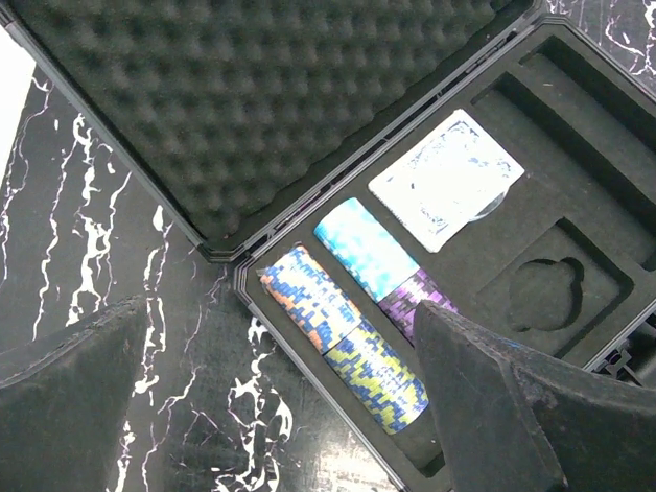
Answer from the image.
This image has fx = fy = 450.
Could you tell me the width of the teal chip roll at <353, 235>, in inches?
1.5in
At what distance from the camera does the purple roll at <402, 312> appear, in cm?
29.8cm
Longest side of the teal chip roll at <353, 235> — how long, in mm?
68mm
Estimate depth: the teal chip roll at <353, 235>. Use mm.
311mm
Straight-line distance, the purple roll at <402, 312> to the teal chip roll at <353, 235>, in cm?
6.1cm
